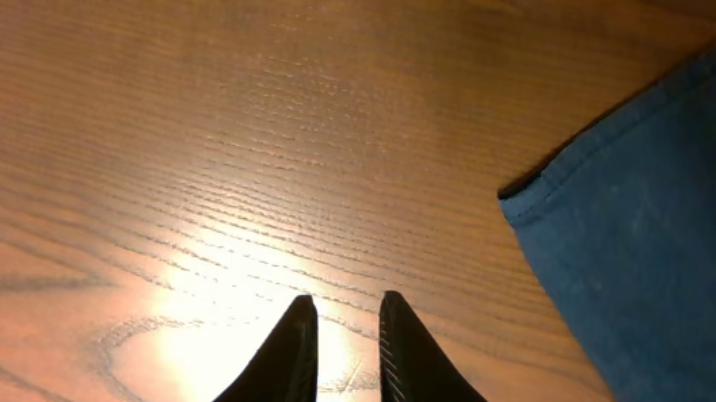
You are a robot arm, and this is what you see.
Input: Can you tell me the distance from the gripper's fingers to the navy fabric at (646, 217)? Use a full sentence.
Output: From the fingertips, the distance to the navy fabric comes to 7.2 inches.
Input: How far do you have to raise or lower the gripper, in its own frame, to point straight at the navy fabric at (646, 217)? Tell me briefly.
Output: It's 1.5 inches down in the gripper's frame.
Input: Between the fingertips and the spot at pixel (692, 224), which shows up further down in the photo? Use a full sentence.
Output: In the photo, the fingertips appear further down.
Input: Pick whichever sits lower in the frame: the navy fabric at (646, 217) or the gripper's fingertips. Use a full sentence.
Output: In the frame, the gripper's fingertips appear lower than the navy fabric at (646, 217).
